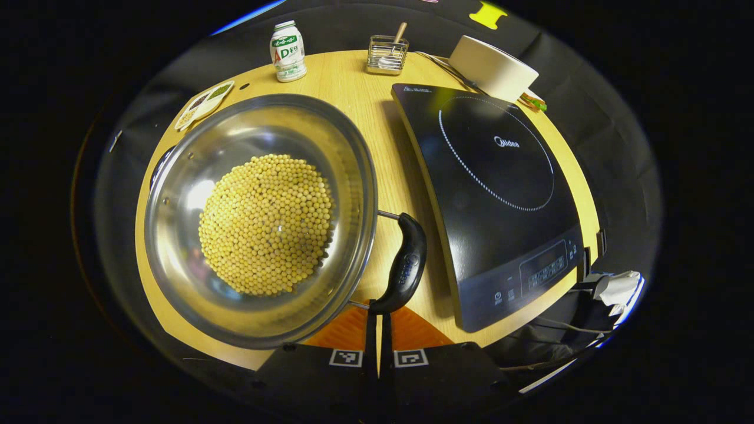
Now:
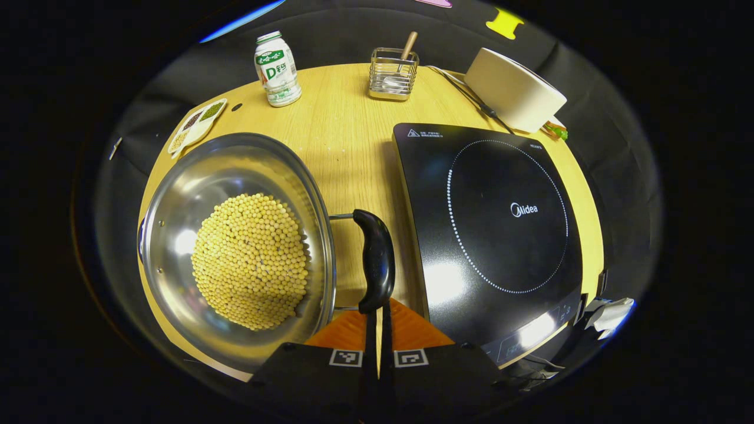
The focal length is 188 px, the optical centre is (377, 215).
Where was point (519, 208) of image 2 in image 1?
[502, 141]
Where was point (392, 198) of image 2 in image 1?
[396, 145]
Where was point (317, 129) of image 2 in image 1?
[325, 95]
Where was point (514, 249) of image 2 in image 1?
[505, 171]
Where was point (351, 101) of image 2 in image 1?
[352, 76]
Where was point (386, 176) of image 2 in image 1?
[388, 127]
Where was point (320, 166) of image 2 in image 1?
hidden
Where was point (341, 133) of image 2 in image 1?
[346, 97]
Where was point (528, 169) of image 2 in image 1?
[507, 120]
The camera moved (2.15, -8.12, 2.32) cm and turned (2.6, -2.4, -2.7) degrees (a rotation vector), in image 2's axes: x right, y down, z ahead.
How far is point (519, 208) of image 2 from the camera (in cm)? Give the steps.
Same point in image 1: (502, 141)
Lens distortion: too large to triangulate
Depth ≈ 16.3 cm
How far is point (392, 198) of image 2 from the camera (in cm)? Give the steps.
Same point in image 1: (396, 145)
Lens distortion: too large to triangulate
Depth ≈ 21.7 cm
